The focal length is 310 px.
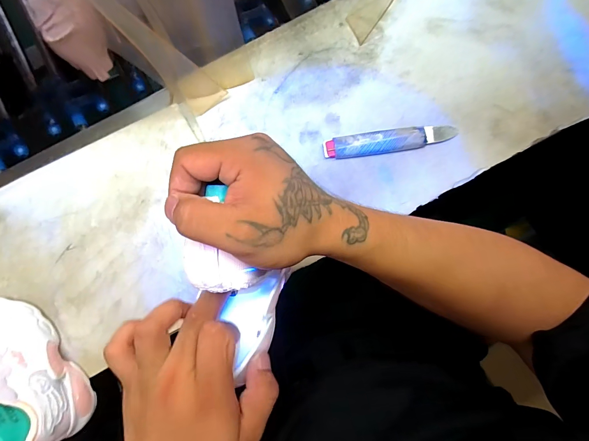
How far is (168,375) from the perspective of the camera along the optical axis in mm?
220

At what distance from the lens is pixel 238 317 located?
0.278 m

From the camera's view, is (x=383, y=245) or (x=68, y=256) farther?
(x=68, y=256)

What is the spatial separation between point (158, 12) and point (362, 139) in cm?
30.5

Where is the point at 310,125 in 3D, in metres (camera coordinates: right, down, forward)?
(0.021, -0.124, 0.404)

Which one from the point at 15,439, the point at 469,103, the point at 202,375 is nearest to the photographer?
the point at 202,375

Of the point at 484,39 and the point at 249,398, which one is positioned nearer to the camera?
the point at 249,398

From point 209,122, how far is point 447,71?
31.4 centimetres

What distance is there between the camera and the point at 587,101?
398 mm

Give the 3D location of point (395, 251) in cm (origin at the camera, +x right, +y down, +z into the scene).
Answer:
(7.4, 2.3, 22.9)

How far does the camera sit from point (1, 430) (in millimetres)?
305

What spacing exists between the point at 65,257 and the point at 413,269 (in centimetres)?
41.6

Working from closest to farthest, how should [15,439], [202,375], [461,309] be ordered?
[202,375]
[461,309]
[15,439]

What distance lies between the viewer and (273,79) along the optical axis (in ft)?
1.340

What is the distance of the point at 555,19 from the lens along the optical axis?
0.387m

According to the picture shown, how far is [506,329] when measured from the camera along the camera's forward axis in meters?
0.262

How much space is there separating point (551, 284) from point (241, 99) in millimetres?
379

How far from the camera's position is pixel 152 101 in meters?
0.422

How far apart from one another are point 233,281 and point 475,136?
359 mm

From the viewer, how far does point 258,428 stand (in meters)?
0.233

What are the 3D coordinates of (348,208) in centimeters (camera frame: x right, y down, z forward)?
(4.0, -0.9, 22.7)

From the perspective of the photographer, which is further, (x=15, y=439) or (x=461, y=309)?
(x=15, y=439)

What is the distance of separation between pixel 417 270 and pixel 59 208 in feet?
1.426
